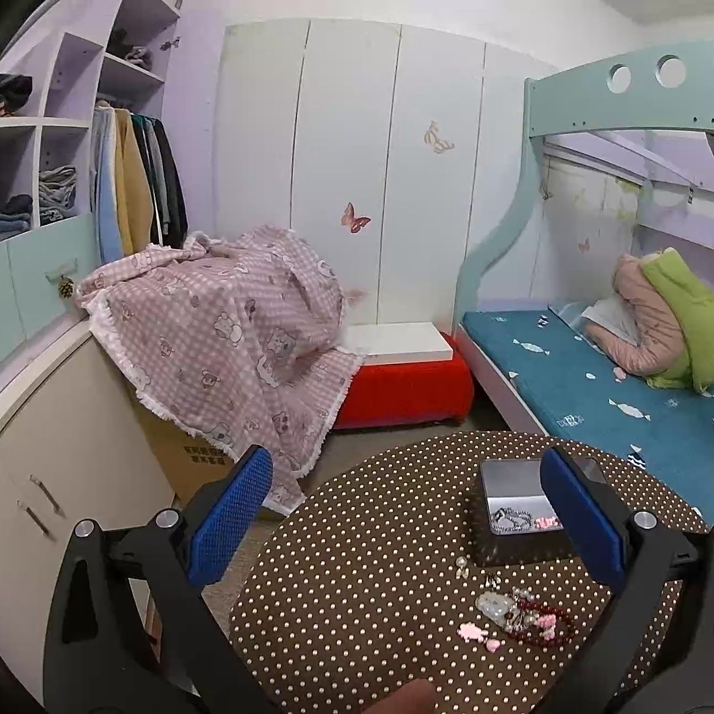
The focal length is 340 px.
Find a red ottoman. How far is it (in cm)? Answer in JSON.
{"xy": [385, 395], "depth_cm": 134.7}
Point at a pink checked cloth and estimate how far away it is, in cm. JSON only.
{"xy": [224, 335], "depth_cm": 68.5}
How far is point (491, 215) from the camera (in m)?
1.447
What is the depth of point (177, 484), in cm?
91.7
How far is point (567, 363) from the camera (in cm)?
125.1
